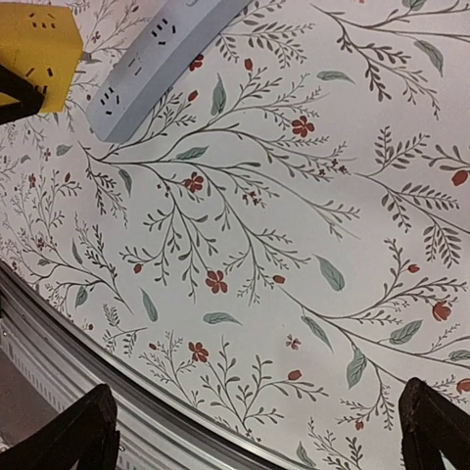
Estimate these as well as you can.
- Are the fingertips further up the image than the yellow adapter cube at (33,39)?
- No.
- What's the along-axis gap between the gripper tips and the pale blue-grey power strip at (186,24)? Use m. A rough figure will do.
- 0.18 m in the pointing direction.
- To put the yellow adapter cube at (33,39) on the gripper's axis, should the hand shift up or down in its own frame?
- It's up in the gripper's frame.
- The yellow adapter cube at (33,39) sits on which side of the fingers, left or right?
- Left, that's it.
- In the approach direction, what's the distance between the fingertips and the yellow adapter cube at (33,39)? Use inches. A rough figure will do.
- 4 in more.
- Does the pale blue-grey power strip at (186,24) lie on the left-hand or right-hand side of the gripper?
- Looks like left.
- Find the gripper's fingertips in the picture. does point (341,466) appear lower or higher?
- Point (341,466) is lower in the picture.
